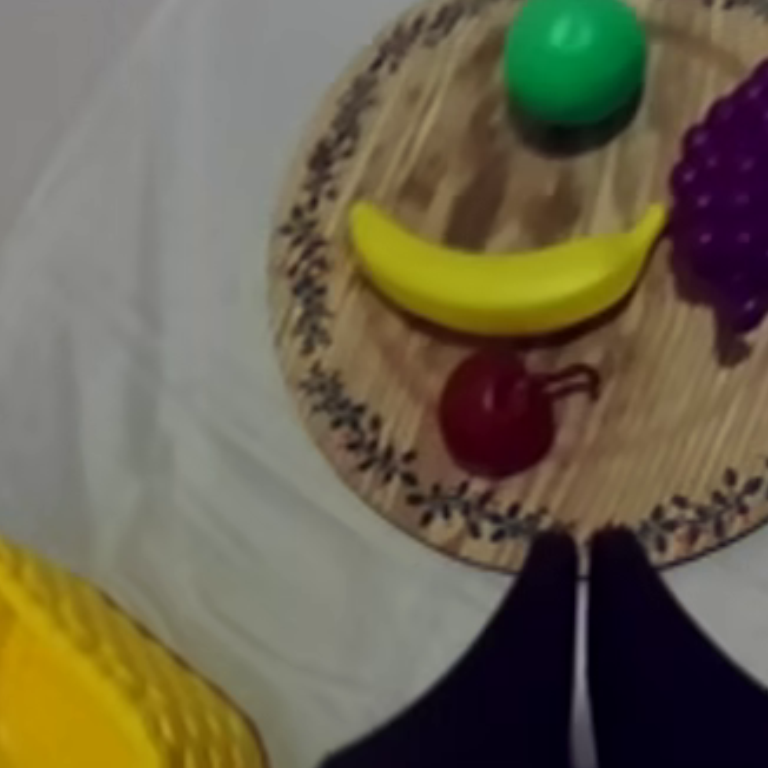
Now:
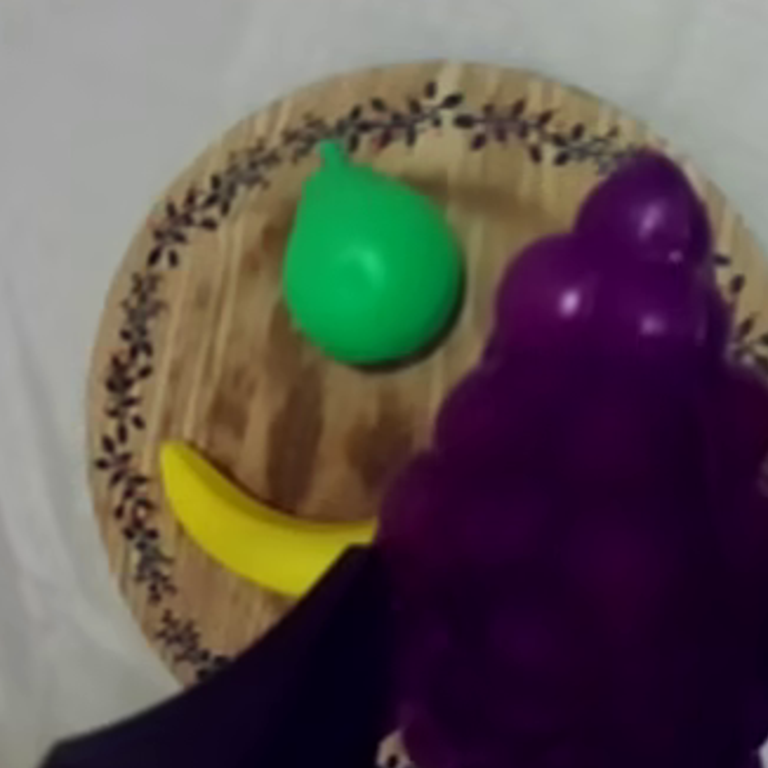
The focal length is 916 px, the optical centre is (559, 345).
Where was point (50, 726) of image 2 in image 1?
[154, 493]
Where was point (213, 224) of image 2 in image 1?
[433, 43]
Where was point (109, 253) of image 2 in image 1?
[330, 69]
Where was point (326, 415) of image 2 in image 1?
[508, 189]
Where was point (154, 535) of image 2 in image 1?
[321, 292]
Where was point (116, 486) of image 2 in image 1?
[296, 248]
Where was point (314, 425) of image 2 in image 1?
[497, 194]
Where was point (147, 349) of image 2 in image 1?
[353, 135]
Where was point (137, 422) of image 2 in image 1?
[330, 195]
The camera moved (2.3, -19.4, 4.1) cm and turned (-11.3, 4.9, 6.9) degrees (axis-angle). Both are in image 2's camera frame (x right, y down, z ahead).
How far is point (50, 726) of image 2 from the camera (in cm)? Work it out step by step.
Same point in image 1: (154, 493)
Lens distortion: too large to triangulate
Depth: about 42.0 cm
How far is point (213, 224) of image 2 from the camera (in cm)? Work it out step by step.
Same point in image 1: (433, 43)
Lens distortion: too large to triangulate
Depth: about 39.7 cm
